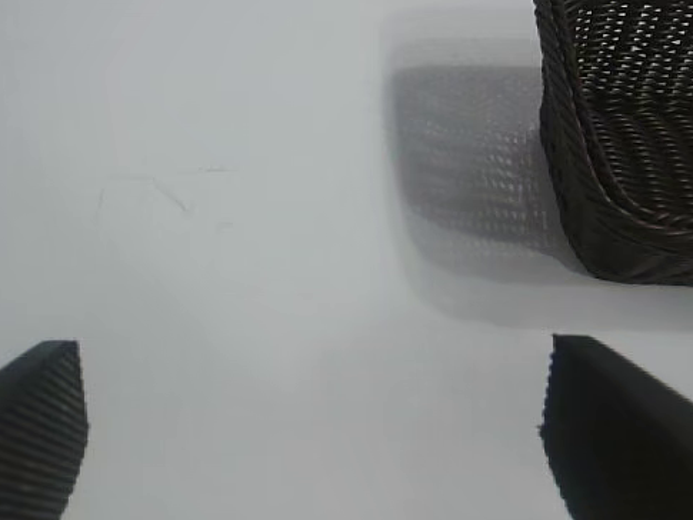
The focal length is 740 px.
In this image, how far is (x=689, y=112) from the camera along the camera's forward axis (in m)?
0.501

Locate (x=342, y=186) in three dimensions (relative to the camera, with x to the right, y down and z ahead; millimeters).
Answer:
(-3, -46, 457)

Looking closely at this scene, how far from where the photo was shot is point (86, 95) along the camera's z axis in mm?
486

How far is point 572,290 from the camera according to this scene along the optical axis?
0.422 m

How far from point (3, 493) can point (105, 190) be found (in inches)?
14.70

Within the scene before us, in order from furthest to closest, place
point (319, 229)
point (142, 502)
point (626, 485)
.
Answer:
1. point (319, 229)
2. point (142, 502)
3. point (626, 485)

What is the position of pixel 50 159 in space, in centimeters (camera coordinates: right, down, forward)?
(-18.4, -6.3, 45.1)

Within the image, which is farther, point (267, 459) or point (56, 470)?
point (267, 459)

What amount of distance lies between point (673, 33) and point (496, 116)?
118mm

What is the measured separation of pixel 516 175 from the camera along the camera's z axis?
1.549ft

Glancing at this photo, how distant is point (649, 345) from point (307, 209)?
20.3cm

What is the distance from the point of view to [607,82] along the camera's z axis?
491mm

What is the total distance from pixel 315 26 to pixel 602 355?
0.472 metres

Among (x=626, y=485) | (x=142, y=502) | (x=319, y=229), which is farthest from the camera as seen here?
(x=319, y=229)

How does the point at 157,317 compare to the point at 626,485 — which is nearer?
the point at 626,485

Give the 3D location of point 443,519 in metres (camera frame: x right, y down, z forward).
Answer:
(0.044, 0.117, 0.344)

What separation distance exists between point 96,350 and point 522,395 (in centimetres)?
21.8

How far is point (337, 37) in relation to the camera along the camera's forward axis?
1.770ft

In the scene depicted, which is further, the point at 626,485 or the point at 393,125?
the point at 393,125

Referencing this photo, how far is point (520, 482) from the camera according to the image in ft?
1.172

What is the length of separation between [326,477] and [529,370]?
0.120 m

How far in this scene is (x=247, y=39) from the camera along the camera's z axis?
20.92 inches

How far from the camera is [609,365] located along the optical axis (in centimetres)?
11.4
